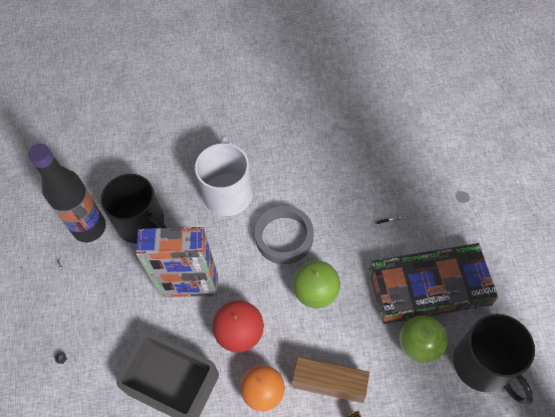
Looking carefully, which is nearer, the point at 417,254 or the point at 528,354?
the point at 528,354

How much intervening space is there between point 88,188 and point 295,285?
42.5 centimetres

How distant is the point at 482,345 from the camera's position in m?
0.929

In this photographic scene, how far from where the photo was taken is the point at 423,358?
88.3 cm

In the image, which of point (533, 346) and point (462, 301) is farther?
point (462, 301)

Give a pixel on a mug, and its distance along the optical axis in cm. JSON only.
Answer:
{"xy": [497, 354], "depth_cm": 92.2}

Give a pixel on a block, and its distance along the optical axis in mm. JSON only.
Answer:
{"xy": [330, 380], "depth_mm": 866}

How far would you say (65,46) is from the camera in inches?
49.27

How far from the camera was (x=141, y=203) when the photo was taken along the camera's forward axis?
3.495ft

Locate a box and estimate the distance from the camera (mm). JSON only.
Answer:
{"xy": [432, 282], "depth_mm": 944}

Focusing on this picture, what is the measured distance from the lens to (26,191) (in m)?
1.089

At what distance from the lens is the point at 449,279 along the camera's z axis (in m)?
0.946

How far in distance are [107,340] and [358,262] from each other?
0.420m

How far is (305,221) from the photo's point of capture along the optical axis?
1.016 metres

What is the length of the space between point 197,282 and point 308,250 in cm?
19.5

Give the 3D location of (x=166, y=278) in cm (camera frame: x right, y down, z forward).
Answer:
(-16.7, 10.6, 91.5)

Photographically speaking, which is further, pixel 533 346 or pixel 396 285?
pixel 396 285

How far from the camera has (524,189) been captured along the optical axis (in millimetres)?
1059

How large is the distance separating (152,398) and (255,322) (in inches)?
7.63

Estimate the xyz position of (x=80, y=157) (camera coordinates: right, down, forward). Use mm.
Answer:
(-362, -94, 1120)
